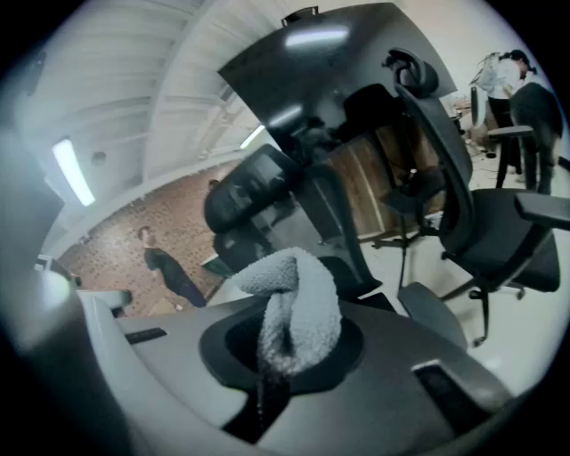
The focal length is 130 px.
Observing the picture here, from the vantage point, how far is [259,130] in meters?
3.506

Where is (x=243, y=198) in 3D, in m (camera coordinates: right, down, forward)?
(-0.125, -0.086, 0.383)

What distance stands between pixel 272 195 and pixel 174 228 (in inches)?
107.15

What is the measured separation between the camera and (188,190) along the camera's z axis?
99.06 inches

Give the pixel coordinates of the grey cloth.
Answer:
(298, 298)

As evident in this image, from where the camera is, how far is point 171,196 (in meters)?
2.212

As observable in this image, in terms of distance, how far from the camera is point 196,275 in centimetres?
219.8

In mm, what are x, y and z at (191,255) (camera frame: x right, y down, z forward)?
(-1798, 538, 2252)

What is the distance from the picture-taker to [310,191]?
360mm

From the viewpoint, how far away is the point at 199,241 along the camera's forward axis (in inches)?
96.22

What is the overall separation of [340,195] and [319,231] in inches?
4.76

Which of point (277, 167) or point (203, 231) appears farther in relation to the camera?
point (203, 231)

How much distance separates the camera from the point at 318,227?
39.3 centimetres

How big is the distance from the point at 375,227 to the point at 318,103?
996mm

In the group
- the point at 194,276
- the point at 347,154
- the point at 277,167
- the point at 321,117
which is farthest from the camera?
the point at 194,276

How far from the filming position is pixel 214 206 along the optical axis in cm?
39.5

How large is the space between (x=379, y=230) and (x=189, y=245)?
116.46 inches

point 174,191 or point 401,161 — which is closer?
point 401,161
